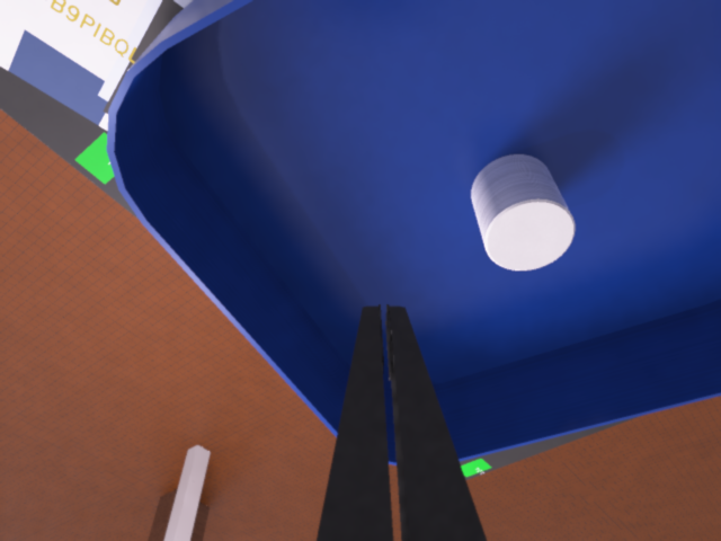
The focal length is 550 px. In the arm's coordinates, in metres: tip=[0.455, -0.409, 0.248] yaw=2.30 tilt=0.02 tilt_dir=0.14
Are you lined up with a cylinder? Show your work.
Cylinder: pixel (521, 213)
Where the gripper would land: (373, 101)
Offset right in the image ≈ 0.070 m
Offset up in the image ≈ -0.036 m
Image right, in the arm's axes = (cos(yaw), sin(yaw)) = (cos(2.30), sin(2.30)) = (-0.666, 0.746)
Image up, in the arm's axes = (-sin(yaw), cos(yaw)) = (-0.746, -0.666)
Move = offset right * image right + offset up * image up = 0.070 * (-0.666, 0.746) + (-0.036) * (-0.746, -0.666) = (-0.020, 0.076) m
Target = tip + move = (0.455, -0.409) + (-0.020, 0.076) = (0.435, -0.333) m
Length of the move = sqrt((-0.020)^2 + 0.076^2) = 0.079 m
Lined up (within 0.02 m)? 0.079 >= 0.02, so no
